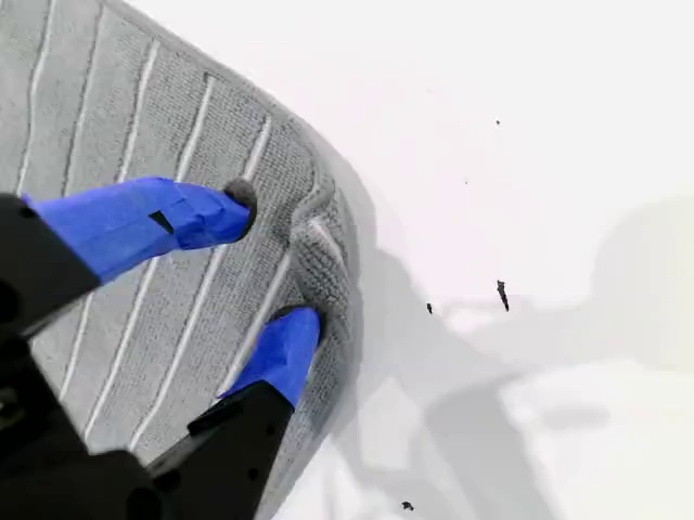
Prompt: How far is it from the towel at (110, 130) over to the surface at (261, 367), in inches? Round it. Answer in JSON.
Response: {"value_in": 5}

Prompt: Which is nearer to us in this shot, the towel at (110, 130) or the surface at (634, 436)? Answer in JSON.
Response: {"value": "surface at (634, 436)"}

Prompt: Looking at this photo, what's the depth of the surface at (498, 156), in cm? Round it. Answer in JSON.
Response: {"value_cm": 13}

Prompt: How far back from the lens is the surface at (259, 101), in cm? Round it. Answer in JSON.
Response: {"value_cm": 15}

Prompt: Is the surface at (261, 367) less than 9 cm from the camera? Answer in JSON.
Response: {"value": false}

